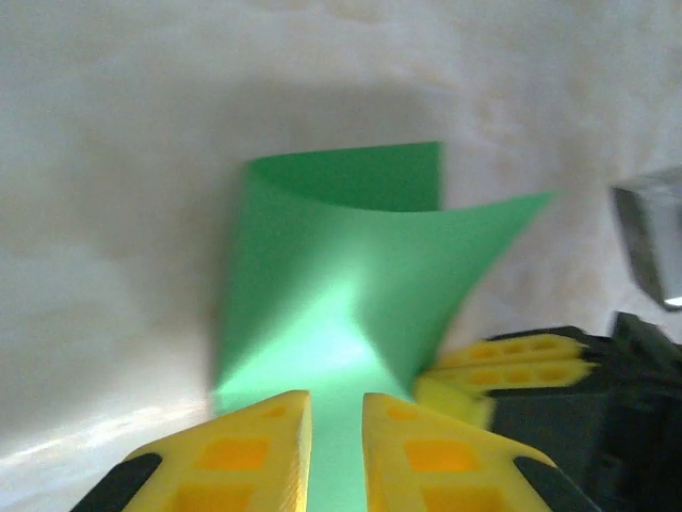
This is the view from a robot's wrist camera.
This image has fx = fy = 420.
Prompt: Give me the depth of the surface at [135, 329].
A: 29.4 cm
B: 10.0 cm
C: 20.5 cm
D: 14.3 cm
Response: B

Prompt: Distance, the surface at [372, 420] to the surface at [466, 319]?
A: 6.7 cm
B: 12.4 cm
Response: B

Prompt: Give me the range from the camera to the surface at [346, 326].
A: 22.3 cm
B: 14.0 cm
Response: B

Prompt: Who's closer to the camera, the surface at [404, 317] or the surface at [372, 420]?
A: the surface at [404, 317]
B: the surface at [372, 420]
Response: B

